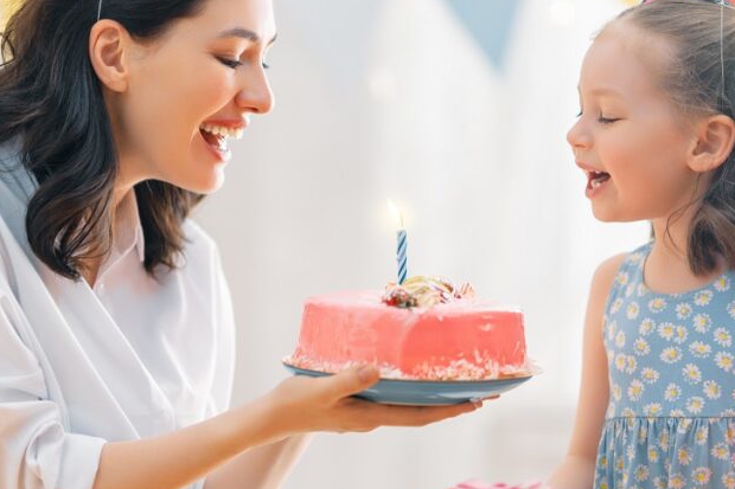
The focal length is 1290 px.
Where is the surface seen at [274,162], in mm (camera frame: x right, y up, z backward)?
(-237, 208, -3267)

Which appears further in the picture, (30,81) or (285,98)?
(285,98)

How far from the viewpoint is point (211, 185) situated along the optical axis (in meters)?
1.69

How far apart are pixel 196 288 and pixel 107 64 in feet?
1.20

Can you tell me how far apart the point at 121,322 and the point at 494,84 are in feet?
5.18

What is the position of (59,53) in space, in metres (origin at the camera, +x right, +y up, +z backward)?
(-0.40, 0.25, -1.65)

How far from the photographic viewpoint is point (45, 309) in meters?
1.46

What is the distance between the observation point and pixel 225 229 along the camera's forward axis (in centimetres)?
331

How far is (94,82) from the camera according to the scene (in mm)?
1658

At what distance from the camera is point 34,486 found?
1.33 meters

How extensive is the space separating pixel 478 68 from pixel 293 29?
46cm

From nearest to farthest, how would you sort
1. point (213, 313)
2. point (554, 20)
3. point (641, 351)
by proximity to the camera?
point (641, 351) → point (213, 313) → point (554, 20)

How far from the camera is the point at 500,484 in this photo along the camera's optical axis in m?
1.23

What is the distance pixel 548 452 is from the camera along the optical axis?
3039 mm

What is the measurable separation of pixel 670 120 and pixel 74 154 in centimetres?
74

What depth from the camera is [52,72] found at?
164 cm

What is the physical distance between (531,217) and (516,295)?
19 cm

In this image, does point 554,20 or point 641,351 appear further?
point 554,20

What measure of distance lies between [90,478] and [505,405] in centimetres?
186

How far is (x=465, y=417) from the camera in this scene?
3077mm

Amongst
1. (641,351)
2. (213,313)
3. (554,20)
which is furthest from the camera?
(554,20)

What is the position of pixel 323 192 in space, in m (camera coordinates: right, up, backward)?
(-0.11, 0.13, -3.25)

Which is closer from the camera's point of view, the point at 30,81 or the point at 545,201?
the point at 30,81
